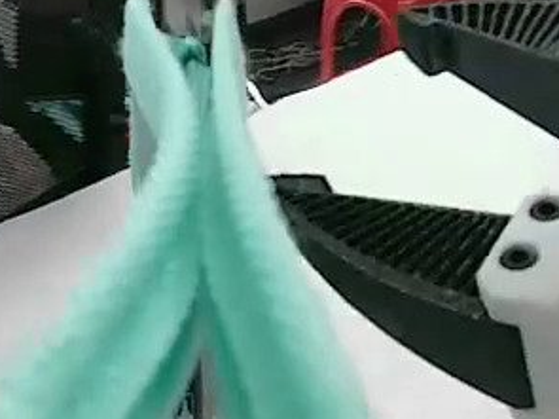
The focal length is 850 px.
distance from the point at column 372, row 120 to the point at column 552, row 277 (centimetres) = 38.2
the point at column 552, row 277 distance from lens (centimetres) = 14.1
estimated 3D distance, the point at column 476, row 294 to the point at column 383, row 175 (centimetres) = 32.0
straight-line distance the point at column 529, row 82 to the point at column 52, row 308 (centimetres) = 28.5
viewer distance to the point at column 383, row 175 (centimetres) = 46.5
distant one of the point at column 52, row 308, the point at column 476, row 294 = point at column 52, row 308
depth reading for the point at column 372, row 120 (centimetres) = 51.8
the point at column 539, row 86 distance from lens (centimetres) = 20.0
